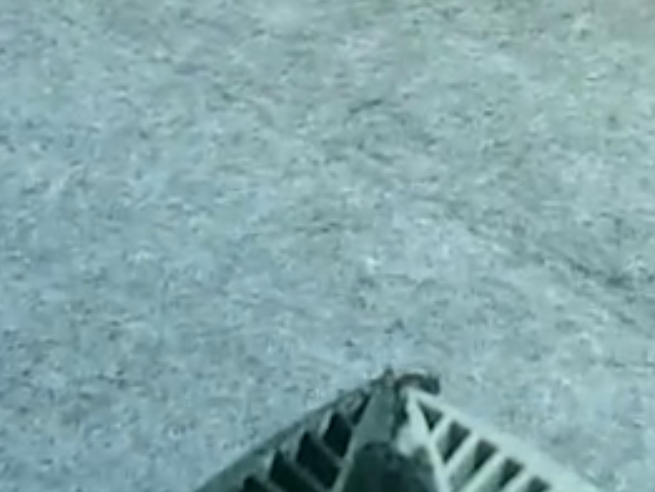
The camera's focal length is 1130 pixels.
How far away from the viewer does the point at (81, 262) sit (metres)? Tell me briefly.
0.288 m from the camera.
How far away from the viewer does the point at (490, 277) sit (metres)? Tell me briefly.
0.270 m from the camera.
How far away from the viewer does the point at (297, 96) sit (metres)? Tell me briefly.
0.319 m from the camera.
How far away from the viewer does the point at (347, 488) sit (metres)? Tell me briefly.
0.120 m from the camera.
How far away from the viewer does the point at (370, 129) sit (metres)? Tell me briefly.
0.307 m from the camera.
